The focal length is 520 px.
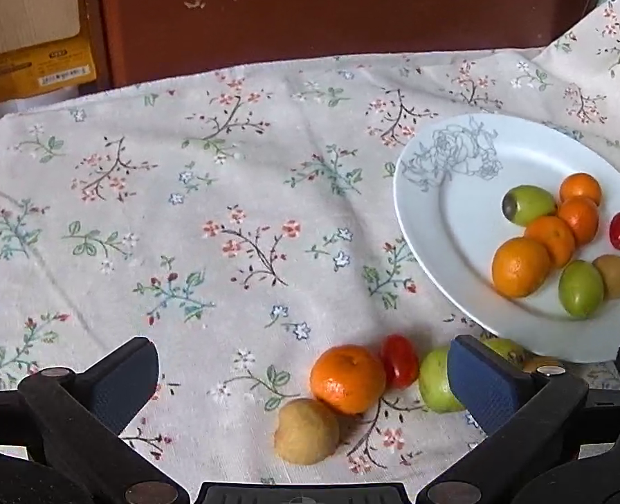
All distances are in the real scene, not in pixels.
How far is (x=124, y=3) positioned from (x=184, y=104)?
0.084 m

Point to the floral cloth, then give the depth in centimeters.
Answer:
(179, 226), 29.0 centimeters

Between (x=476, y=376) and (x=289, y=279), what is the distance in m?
0.164

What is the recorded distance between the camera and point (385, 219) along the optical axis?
311mm

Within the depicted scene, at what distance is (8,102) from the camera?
448 millimetres

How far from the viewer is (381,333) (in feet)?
0.859

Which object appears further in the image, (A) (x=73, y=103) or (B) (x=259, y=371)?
(A) (x=73, y=103)

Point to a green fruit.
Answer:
(436, 380)

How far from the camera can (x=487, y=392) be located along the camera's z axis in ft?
0.373

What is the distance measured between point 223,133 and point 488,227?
0.184 metres

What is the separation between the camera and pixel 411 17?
378 mm

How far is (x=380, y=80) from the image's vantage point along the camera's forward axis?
15.01 inches

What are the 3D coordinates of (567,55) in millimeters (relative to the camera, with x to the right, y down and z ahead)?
(250, -186, 428)

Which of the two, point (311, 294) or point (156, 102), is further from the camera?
point (156, 102)

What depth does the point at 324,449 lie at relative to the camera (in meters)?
0.208

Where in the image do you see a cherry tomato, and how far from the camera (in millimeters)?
[398, 359], 238 millimeters

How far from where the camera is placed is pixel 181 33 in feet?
1.085

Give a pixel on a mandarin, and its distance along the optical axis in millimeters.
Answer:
(347,379), 217 millimeters

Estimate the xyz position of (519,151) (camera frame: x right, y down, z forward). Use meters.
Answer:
(0.156, -0.073, 0.357)

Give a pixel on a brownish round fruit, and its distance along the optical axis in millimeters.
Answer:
(307,432), 204 millimeters

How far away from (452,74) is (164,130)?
9.72 inches

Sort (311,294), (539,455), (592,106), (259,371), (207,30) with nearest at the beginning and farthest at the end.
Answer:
1. (539,455)
2. (259,371)
3. (311,294)
4. (207,30)
5. (592,106)
